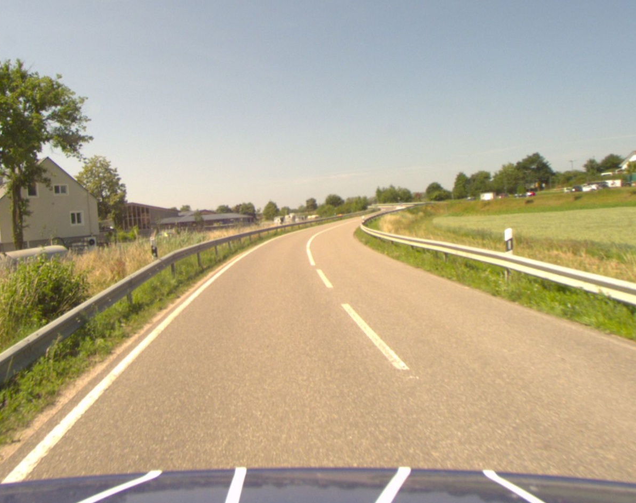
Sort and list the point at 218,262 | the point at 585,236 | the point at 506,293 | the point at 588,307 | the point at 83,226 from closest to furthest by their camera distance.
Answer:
1. the point at 588,307
2. the point at 506,293
3. the point at 218,262
4. the point at 585,236
5. the point at 83,226

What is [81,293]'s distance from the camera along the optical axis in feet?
31.6

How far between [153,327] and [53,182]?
156ft

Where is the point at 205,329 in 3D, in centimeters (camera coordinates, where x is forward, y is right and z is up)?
(734, -178, -120)

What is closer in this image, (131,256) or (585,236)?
(131,256)

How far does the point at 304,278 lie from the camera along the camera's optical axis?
1376cm

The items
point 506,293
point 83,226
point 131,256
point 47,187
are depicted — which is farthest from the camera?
point 83,226

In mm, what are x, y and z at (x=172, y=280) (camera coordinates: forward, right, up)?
(12823, -4038, -804)

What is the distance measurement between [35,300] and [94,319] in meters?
3.15

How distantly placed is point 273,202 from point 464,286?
189 ft

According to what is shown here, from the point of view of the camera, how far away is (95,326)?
6.64m

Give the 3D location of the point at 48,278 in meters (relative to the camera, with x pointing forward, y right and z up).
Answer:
(8.93, -5.41, -0.56)

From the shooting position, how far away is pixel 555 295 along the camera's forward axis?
9296 mm

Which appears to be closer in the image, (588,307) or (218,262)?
(588,307)

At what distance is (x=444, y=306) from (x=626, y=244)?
45.9ft

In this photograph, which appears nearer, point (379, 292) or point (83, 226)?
point (379, 292)

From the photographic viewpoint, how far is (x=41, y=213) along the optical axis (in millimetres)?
45875

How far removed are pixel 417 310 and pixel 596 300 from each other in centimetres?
262

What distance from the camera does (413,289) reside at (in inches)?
461

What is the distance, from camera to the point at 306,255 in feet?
71.2

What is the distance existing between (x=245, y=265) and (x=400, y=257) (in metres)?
5.83

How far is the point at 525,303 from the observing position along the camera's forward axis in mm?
9323

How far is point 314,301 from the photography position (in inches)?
392
